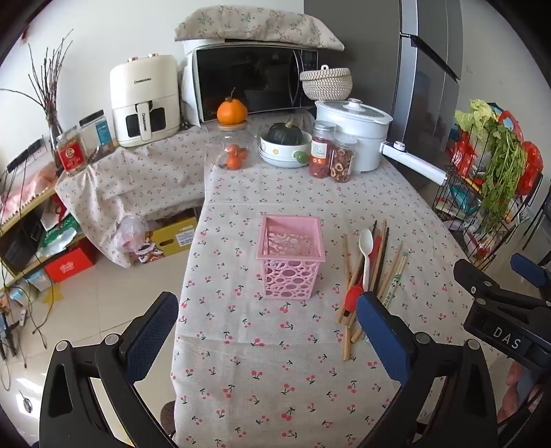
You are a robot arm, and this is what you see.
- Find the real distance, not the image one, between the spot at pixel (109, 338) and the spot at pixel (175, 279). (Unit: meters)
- 0.698 m
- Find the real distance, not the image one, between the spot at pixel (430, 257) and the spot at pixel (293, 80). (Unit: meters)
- 0.717 m
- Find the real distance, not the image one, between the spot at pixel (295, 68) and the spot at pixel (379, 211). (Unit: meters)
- 0.583 m
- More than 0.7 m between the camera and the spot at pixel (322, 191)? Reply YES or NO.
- NO
